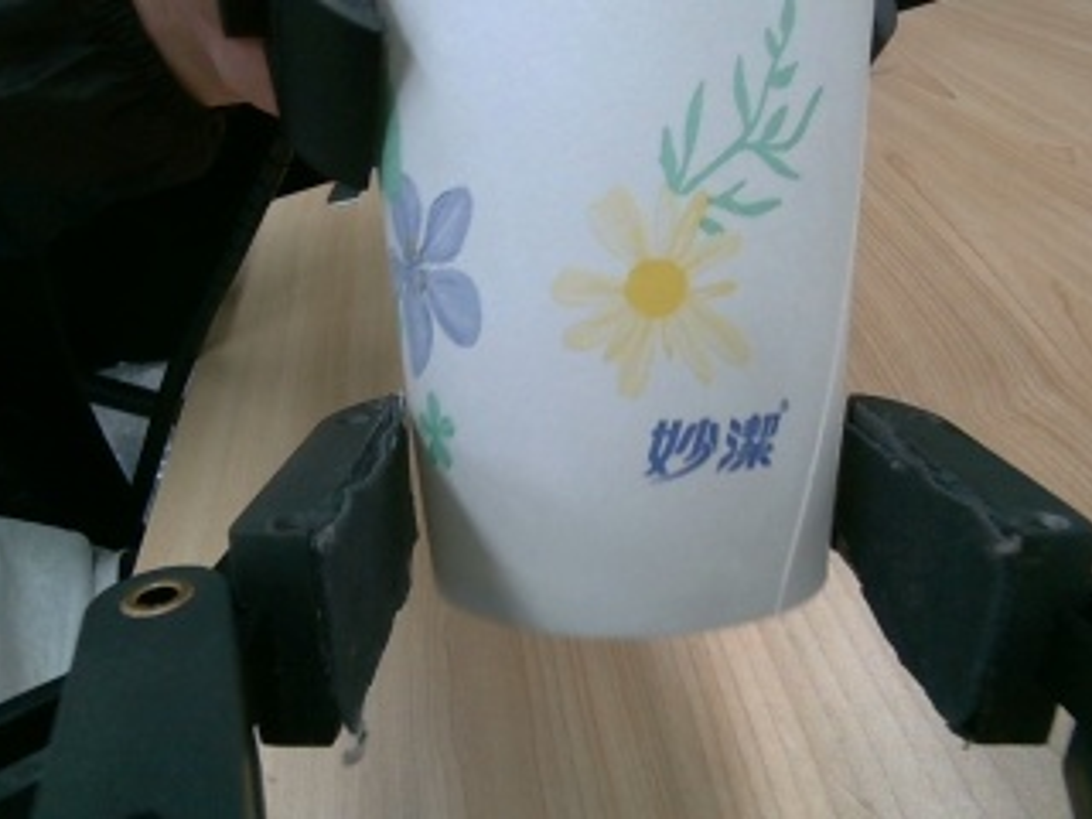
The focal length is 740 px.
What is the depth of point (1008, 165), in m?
0.328
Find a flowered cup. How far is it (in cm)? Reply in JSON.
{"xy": [622, 145], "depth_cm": 6.7}
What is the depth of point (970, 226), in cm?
30.2
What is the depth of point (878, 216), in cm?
32.2
